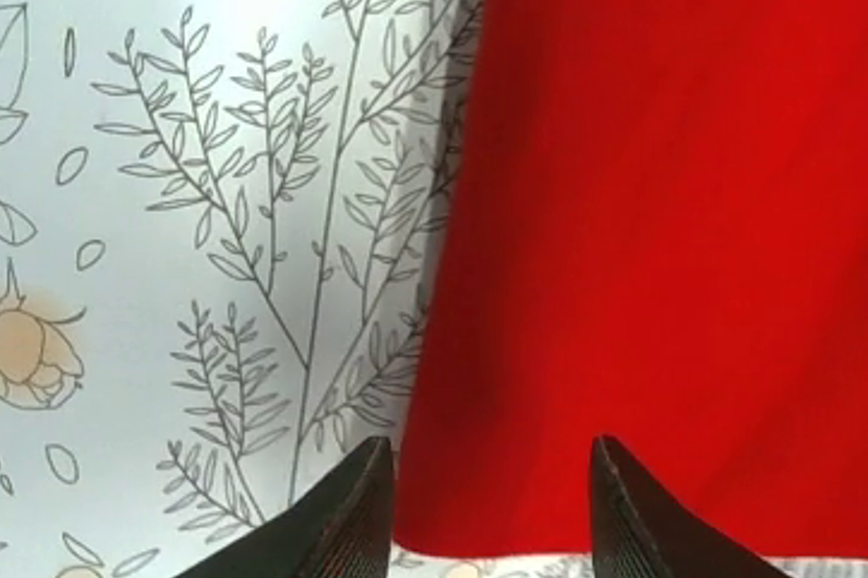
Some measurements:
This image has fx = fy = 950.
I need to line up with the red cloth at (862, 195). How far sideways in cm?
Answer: 7.7 to the right
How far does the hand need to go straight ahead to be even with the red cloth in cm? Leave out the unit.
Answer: 6.7
